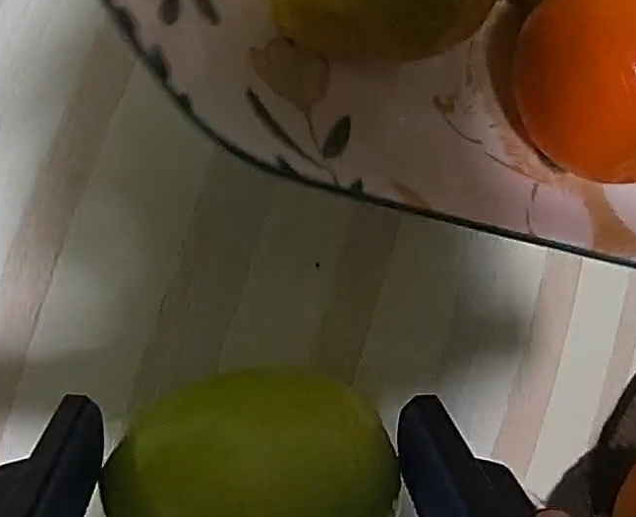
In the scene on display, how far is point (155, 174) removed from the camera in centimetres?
14.2

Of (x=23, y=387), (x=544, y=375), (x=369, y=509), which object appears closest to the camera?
(x=369, y=509)

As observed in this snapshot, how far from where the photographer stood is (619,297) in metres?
0.184

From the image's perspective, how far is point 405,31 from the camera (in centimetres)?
11.6

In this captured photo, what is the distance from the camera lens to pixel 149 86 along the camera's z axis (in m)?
0.143

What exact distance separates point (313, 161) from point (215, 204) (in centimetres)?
3.1

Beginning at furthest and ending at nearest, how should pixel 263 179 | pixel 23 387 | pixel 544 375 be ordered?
1. pixel 544 375
2. pixel 263 179
3. pixel 23 387

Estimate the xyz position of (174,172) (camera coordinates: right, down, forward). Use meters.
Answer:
(-0.035, -0.021, 0.143)

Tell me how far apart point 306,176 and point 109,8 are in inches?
2.12

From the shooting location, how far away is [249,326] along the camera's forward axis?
5.77 inches

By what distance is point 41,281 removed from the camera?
5.20 inches

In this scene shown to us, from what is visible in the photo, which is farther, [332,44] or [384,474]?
[332,44]

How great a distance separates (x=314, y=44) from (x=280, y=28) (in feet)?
0.033

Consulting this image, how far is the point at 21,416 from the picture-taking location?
12.8cm

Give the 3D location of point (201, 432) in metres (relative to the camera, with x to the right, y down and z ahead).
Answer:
(-0.019, 0.030, 0.098)

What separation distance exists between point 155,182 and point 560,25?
105 mm

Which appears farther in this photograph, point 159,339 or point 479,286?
point 479,286

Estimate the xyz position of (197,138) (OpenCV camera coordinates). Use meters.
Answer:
(-0.030, -0.030, 0.146)

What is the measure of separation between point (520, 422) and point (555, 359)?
22mm

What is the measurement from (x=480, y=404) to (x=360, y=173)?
0.078 meters

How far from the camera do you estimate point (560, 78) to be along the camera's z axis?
12.8 cm

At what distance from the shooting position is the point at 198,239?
0.473 feet

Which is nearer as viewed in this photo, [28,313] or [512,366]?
[28,313]
